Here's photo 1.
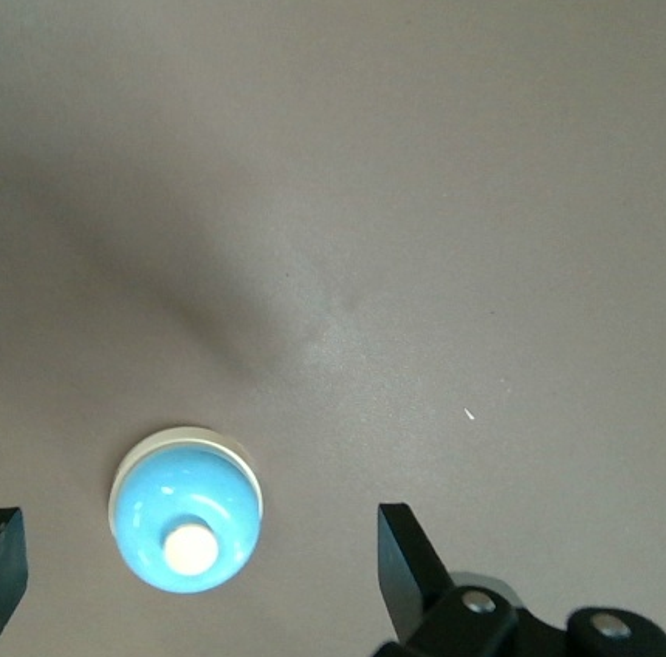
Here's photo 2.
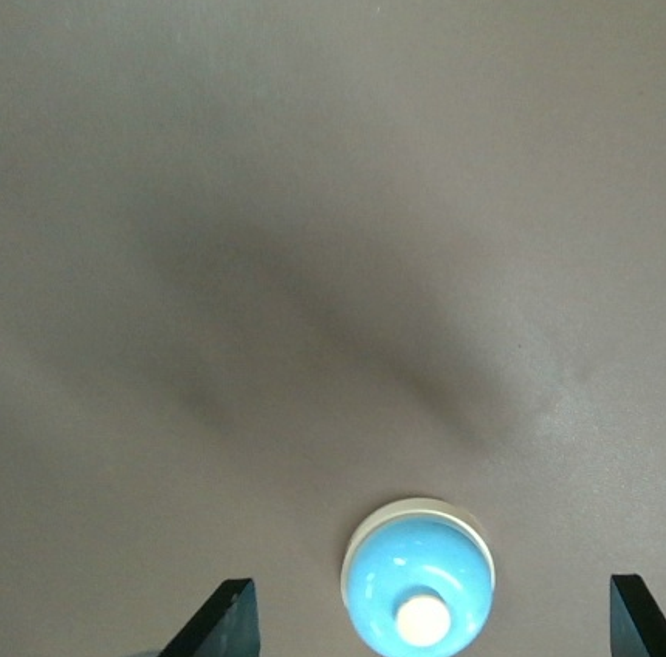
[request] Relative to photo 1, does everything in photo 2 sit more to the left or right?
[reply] Right.
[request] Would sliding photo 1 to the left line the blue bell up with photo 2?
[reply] No.
